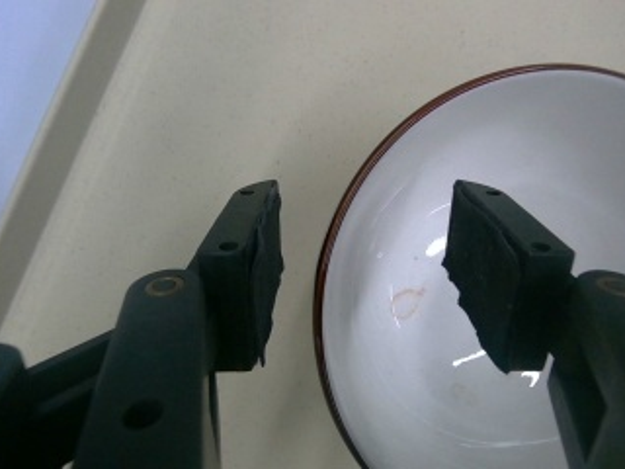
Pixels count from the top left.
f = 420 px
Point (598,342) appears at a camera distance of 6.0 cm.
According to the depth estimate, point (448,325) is 14.4 cm from the camera.
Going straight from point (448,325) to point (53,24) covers 17.0 cm.
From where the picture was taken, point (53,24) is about 14.8 cm away.
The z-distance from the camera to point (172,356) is 6.1 cm.
